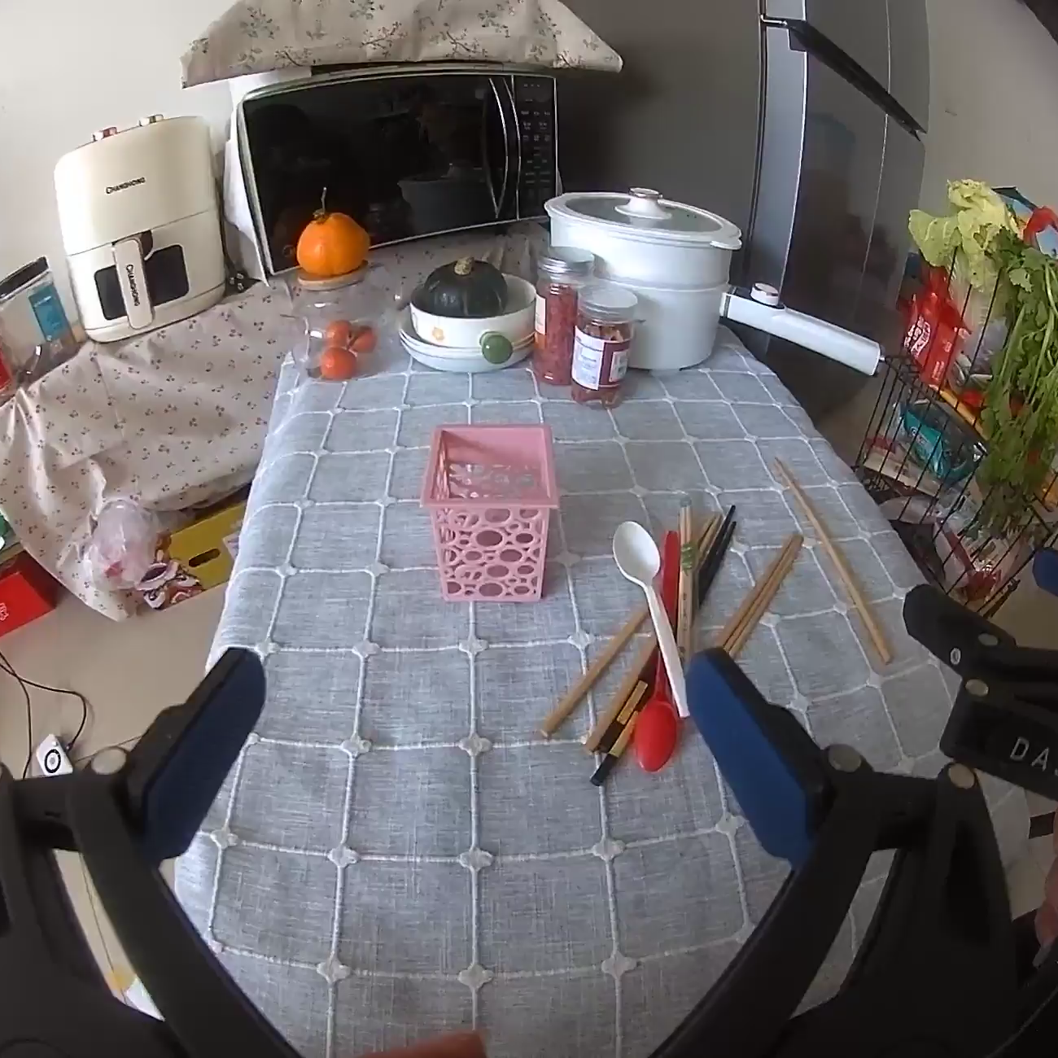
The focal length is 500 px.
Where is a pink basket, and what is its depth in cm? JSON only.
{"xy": [483, 548], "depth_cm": 30.5}
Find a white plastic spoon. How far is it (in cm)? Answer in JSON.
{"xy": [637, 556], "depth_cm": 35.8}
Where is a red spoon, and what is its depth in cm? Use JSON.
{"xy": [655, 736], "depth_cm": 24.9}
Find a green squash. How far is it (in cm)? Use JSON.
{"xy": [465, 288], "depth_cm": 51.1}
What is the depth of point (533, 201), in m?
0.65
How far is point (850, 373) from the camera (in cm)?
97.1
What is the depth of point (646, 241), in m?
0.42
